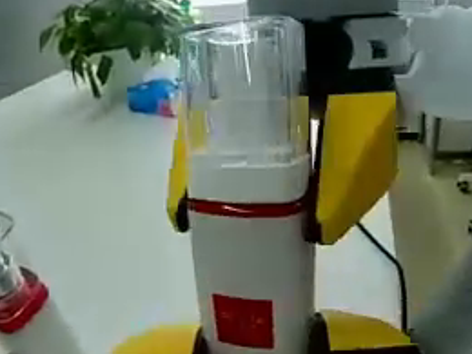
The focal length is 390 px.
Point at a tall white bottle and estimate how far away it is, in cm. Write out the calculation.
Position in the image: (247, 126)
Opposite edges: (191, 232), (304, 226)
Size in the image = √((304 − 191)² + (232 − 226)²) = 113 px
True size ≈ 2.6 cm
Depth = focal length × true size ÷ size in the image = 390 × 2.6 ÷ 113 = 9.0 cm
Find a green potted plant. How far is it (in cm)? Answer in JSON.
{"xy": [111, 35], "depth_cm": 81.9}
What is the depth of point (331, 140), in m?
0.10
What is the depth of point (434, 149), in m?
1.95
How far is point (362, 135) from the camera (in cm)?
9.6
